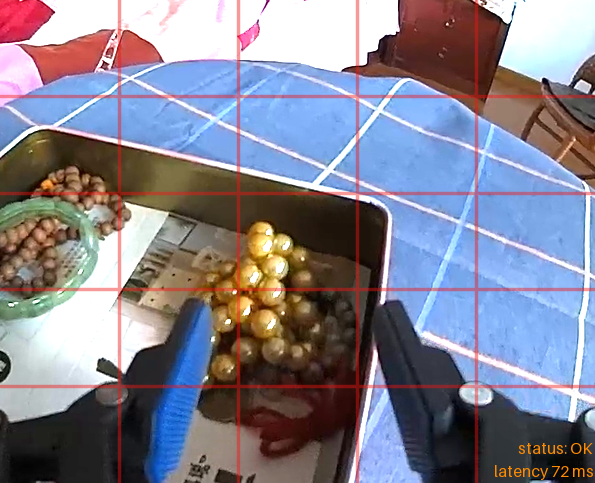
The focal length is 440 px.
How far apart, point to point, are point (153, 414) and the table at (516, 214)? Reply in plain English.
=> My estimate is 0.26 metres.
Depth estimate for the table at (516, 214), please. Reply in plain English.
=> The depth is 0.26 metres.
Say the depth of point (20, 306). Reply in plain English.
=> I'd estimate 0.16 metres.
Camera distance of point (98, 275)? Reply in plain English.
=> Its depth is about 0.20 metres.
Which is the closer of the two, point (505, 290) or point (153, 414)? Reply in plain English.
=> That would be point (153, 414).
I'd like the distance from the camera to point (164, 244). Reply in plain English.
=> It's roughly 0.22 metres from the lens.
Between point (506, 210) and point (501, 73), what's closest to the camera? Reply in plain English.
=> point (506, 210)
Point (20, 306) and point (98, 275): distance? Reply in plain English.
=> Looks like 0.04 metres.
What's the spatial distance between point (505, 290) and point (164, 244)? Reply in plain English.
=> The distance is about 0.18 metres.
